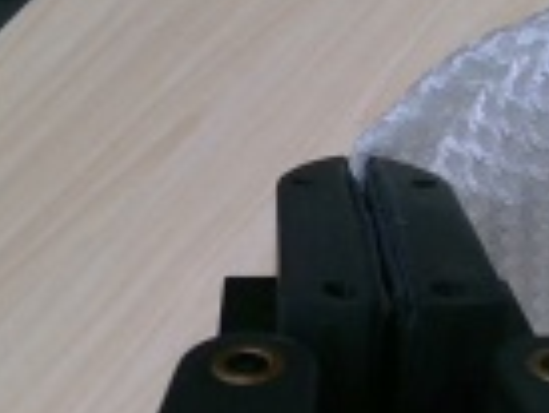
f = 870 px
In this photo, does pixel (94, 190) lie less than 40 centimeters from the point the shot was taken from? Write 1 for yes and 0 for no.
1
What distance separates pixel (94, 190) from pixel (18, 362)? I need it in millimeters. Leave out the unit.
71
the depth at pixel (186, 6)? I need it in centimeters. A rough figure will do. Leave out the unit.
36
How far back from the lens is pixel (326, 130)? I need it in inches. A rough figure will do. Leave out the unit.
12
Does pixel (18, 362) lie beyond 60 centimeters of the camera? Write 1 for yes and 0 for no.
0
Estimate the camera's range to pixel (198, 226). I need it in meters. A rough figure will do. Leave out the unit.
0.32
